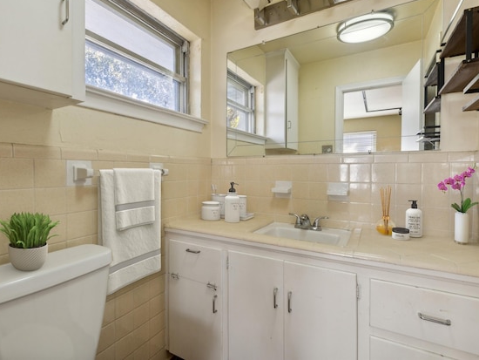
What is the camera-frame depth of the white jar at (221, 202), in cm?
179.1
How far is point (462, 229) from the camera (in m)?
1.114
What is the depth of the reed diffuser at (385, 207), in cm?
133.6
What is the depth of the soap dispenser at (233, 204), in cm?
159.4
